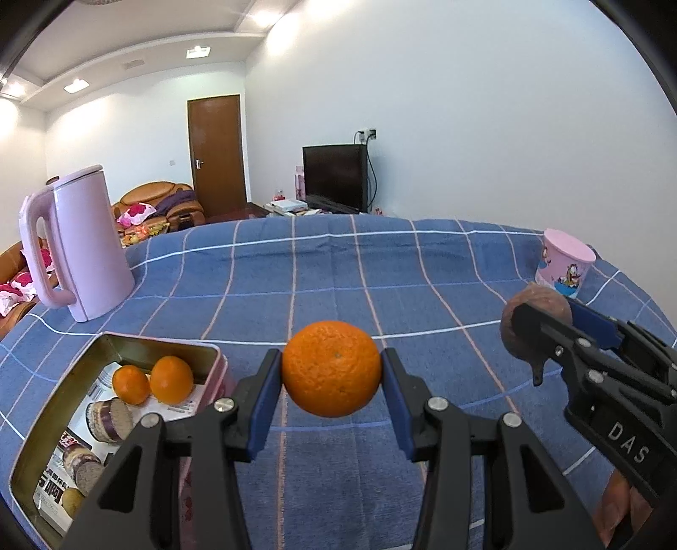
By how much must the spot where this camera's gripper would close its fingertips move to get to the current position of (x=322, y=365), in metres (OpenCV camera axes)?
(-0.003, -0.005, -0.030)

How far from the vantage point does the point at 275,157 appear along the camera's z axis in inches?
110.29

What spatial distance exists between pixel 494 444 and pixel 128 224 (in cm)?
350.4

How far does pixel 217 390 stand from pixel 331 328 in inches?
3.57

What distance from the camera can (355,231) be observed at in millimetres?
361

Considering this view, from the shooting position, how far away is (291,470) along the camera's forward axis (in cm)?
13.0

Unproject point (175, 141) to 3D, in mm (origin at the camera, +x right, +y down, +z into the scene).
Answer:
(-2363, -2246, 2931)

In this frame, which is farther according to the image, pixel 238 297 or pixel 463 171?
pixel 463 171

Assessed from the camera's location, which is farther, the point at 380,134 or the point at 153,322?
the point at 380,134

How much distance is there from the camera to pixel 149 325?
25.1cm

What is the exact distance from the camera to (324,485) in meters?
0.122

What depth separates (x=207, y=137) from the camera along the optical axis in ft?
10.515

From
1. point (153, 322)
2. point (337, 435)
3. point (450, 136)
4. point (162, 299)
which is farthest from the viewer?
point (450, 136)

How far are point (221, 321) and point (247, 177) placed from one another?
4289 mm

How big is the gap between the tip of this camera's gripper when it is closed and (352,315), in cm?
14.2

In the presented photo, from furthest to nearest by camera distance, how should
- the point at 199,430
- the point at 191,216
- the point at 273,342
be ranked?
the point at 191,216
the point at 273,342
the point at 199,430

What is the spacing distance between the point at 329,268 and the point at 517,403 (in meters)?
0.268

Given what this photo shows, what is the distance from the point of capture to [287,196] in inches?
110.37

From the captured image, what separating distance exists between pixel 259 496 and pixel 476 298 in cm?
30.8

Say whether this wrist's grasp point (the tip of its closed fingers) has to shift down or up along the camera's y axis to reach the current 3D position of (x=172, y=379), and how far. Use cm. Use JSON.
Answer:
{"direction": "down", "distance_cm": 3.2}

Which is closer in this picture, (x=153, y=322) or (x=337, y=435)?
(x=337, y=435)

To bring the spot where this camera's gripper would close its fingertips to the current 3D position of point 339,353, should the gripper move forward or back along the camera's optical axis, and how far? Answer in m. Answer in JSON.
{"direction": "back", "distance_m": 0.027}

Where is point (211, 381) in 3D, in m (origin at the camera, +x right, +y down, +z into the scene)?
(-0.073, 0.057, 0.140)

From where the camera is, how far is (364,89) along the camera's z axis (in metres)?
1.325

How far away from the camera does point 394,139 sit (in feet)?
4.309

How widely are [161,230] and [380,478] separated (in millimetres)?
2375

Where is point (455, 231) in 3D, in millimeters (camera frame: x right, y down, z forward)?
(192, -90, 362)
